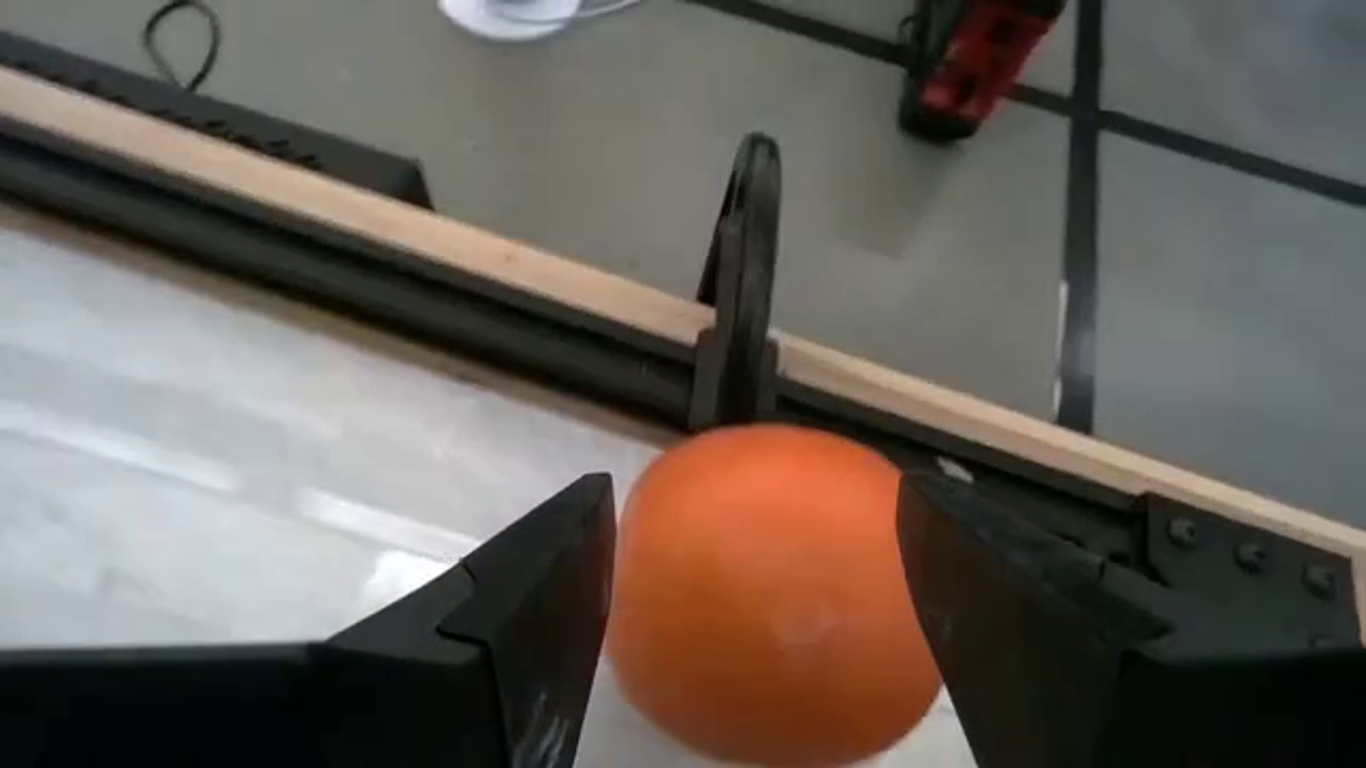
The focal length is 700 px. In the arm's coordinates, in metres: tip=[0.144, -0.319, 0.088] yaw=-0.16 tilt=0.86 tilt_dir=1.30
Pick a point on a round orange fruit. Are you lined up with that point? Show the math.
Round orange fruit: at (771, 577)
Where the gripper would land if lowered straight down: (727, 552)
Error right in the image ≈ 0.008 m
Error up in the image ≈ -0.005 m
Image right, in the arm's axes = (cos(yaw), sin(yaw)) = (cos(-0.16), sin(-0.16)) = (0.987, -0.159)
Image up, in the arm's axes = (-sin(yaw), cos(yaw)) = (0.159, 0.987)
Move = error right * image right + error up * image up = 0.008 * (0.987, -0.159) + (-0.005) * (0.159, 0.987) = (0.007, -0.006) m
Goal = tip + move = (0.144, -0.319) + (0.007, -0.006) = (0.151, -0.325) m
Length of the move = sqrt(0.007^2 + (-0.006)^2) = 0.009 m
Lined up (within 0.02 m)? 0.009 < 0.02, so yes
